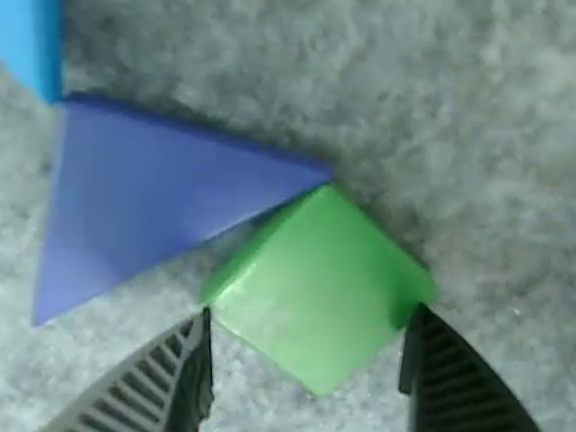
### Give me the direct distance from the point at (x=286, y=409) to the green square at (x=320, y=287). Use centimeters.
3.8 cm

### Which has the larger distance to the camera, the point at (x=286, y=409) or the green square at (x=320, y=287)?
the point at (x=286, y=409)

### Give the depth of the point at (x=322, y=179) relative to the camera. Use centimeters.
10.9 cm

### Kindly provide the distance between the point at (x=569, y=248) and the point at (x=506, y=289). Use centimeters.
1.5 cm

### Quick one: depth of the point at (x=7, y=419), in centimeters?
13.9 cm

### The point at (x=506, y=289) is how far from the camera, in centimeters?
13.3 cm

